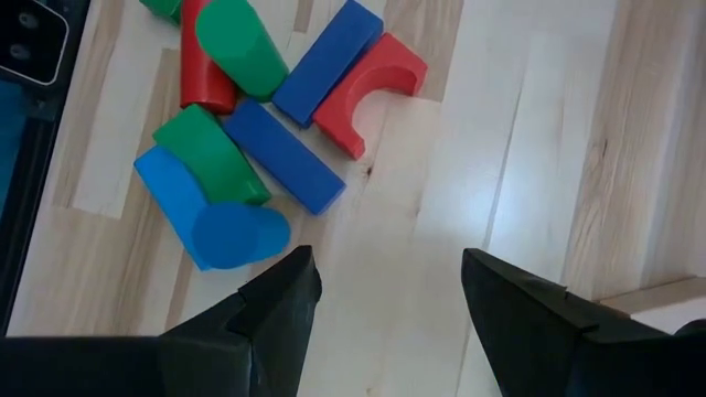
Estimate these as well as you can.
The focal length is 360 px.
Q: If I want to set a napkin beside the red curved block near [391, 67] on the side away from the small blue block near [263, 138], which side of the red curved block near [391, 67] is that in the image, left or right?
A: right
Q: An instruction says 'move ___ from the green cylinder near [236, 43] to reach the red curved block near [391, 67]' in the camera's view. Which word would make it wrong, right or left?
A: left
